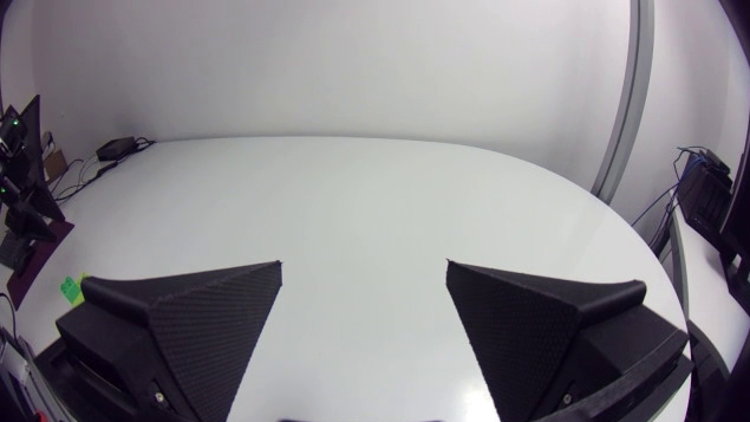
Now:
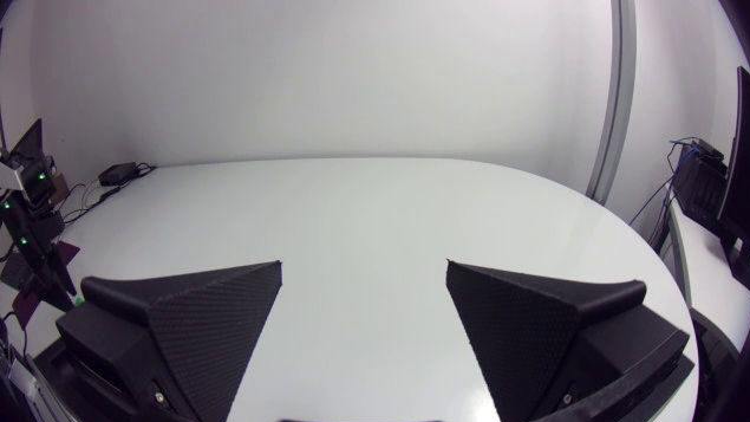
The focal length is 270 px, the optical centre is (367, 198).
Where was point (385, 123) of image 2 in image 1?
[391, 104]
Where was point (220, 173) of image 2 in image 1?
[219, 149]
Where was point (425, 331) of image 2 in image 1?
[424, 325]
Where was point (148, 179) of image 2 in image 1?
[146, 154]
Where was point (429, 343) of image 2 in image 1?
[427, 338]
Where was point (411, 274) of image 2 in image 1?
[412, 264]
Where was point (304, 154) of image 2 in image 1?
[306, 132]
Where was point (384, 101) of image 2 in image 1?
[391, 81]
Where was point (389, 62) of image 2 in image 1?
[398, 42]
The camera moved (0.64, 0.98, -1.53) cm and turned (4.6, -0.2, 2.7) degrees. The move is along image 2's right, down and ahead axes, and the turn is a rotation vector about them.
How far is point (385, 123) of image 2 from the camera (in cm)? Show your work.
Match in image 1: (391, 104)
Lens distortion: small
Corrected for the turn = (391, 104) rotated by (-4.6, 0.2, -2.7) degrees = (388, 127)
Shift in y = 127 - 123 = 4 px, too small to triangulate
Depth ≈ 72.7 cm
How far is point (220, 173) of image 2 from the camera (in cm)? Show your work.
Match in image 1: (219, 149)
Lens distortion: too large to triangulate
Depth ≈ 74.9 cm
